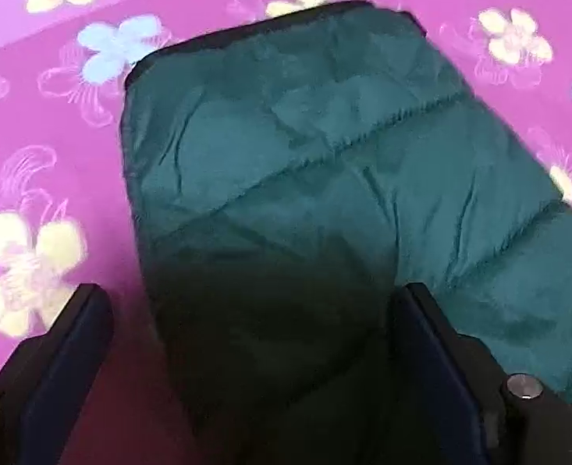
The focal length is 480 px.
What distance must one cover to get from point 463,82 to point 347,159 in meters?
0.061

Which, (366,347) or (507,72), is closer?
(366,347)

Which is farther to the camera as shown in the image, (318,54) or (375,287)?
(318,54)

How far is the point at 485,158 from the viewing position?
13.3cm

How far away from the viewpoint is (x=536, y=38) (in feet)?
0.682

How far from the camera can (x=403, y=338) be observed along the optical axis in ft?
0.359

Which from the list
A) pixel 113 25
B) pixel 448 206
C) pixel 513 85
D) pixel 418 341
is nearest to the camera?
pixel 418 341

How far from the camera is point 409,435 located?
4.23 inches

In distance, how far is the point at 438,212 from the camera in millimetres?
123

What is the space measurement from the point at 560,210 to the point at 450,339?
0.070m

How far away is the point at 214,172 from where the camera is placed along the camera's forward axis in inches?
4.71

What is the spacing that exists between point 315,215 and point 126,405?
0.222 feet

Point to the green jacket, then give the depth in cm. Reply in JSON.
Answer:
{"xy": [332, 188], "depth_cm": 12.1}

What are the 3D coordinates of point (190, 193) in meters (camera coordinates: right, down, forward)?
(-0.024, -0.010, 0.119)

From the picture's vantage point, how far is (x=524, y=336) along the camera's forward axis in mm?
115

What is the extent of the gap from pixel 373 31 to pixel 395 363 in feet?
0.349

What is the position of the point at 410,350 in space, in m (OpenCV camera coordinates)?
(0.029, 0.028, 0.106)

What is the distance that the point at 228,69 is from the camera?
0.436 feet
